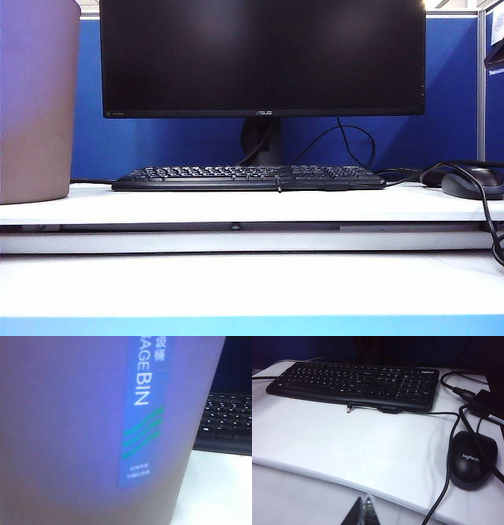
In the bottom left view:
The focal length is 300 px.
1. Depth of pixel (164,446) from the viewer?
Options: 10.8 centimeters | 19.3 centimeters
19.3 centimeters
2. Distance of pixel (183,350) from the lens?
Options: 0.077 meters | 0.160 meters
0.160 meters
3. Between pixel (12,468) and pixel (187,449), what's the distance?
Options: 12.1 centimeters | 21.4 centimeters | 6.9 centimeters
12.1 centimeters
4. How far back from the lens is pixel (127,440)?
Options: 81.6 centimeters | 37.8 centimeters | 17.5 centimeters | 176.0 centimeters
17.5 centimeters
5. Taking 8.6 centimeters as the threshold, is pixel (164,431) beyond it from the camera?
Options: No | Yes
Yes
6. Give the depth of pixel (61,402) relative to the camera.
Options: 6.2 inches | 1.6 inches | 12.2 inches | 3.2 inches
6.2 inches
